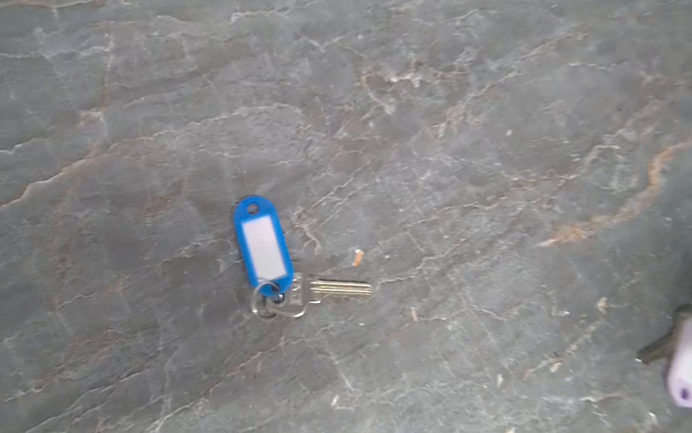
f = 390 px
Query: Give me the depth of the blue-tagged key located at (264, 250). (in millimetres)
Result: around 190 mm
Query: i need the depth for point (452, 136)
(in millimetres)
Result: around 237 mm
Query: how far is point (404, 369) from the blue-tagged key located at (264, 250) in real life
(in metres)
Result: around 0.088 m
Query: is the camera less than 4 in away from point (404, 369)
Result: nope
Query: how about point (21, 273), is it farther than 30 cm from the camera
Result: nope
